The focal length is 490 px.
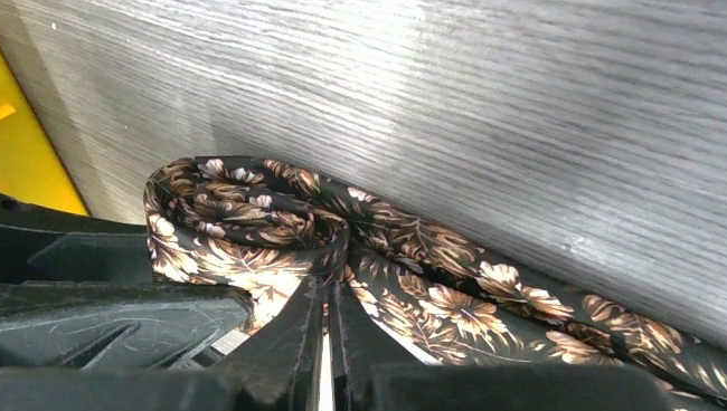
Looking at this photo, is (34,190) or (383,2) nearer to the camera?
(383,2)

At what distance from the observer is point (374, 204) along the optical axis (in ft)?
0.459

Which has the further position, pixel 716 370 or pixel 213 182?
pixel 213 182

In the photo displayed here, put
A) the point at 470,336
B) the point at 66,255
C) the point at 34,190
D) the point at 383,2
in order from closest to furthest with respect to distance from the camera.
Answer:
the point at 383,2, the point at 470,336, the point at 66,255, the point at 34,190

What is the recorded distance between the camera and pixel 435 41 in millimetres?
105

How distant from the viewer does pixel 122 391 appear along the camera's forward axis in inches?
1.25

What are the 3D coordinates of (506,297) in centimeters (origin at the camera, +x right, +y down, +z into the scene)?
(3.7, 2.4, 12.8)

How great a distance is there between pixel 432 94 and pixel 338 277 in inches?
2.29

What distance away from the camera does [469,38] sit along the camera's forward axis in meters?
0.100

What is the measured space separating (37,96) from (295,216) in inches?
6.96

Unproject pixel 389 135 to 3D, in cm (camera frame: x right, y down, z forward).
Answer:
(0.7, -1.8, 12.7)

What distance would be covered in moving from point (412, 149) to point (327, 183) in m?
0.032

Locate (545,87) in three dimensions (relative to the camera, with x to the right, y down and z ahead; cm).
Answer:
(3.6, -2.3, 9.8)

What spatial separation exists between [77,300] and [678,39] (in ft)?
0.510

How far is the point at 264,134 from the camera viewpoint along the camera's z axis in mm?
154

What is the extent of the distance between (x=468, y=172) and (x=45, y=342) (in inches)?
5.21

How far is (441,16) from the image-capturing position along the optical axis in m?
0.101

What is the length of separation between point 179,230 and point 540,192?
0.098 meters

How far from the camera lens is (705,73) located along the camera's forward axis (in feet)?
0.272

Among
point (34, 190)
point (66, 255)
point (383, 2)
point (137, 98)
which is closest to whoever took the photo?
point (383, 2)

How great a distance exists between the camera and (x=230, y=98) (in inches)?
5.99

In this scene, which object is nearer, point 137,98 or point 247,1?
point 247,1

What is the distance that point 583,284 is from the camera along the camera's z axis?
0.121 metres
